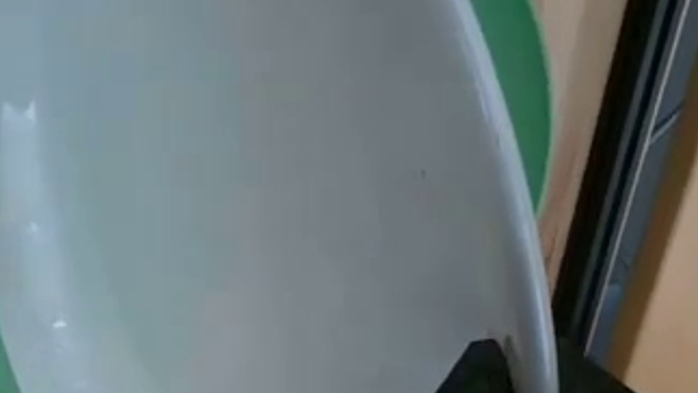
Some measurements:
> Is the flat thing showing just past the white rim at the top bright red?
No, the flat thing showing past the white rim is green.
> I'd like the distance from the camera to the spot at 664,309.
47.2cm.
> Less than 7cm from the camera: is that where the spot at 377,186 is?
No.
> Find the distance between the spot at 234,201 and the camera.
16.6cm.
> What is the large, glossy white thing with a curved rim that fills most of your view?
A white dish, maybe a bowl or plate
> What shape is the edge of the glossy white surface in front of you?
Its edge is a smooth, rounded curve.
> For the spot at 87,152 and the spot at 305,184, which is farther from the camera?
The spot at 87,152.
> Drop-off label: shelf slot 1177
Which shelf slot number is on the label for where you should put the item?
Slot 1177
